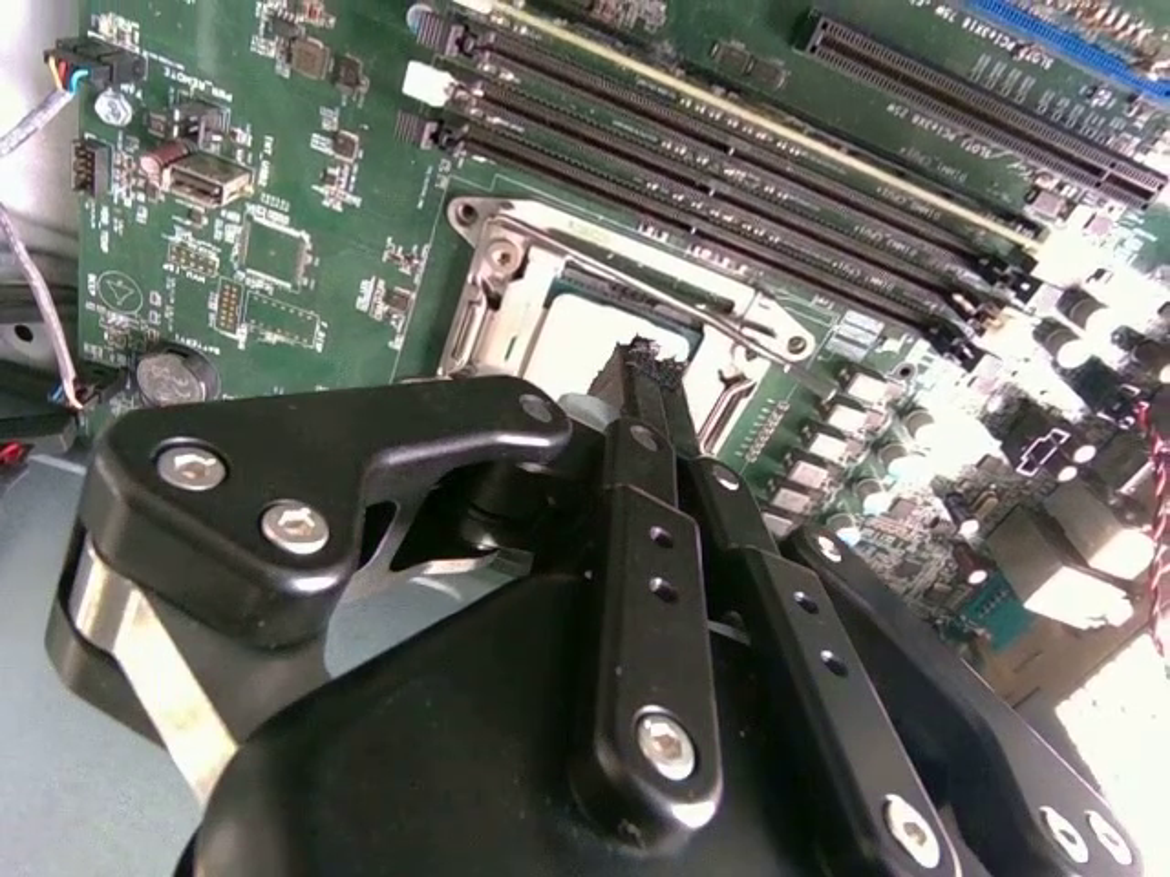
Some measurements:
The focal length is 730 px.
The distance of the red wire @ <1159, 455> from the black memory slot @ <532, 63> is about 7.0 inches.
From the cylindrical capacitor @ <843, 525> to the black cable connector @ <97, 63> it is 8.9 inches.
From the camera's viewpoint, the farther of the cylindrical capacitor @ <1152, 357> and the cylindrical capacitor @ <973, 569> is the cylindrical capacitor @ <973, 569>.
